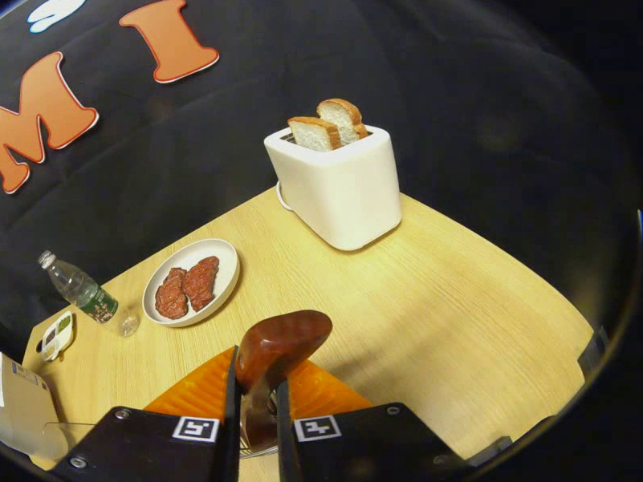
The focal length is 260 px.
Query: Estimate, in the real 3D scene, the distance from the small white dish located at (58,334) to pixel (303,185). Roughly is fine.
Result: 716 mm
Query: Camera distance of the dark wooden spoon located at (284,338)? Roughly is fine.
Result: 85 mm
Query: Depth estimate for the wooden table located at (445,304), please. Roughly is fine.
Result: 271 mm
